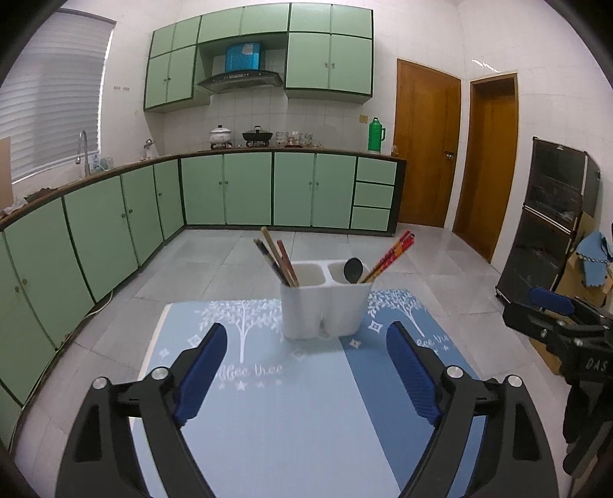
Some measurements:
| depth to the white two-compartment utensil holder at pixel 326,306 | 0.376 m |
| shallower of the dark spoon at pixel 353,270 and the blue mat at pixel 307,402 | the blue mat |
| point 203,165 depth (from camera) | 1.904 m |
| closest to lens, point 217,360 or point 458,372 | point 458,372 |
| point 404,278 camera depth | 1.565 m |
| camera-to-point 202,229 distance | 2.196 m |
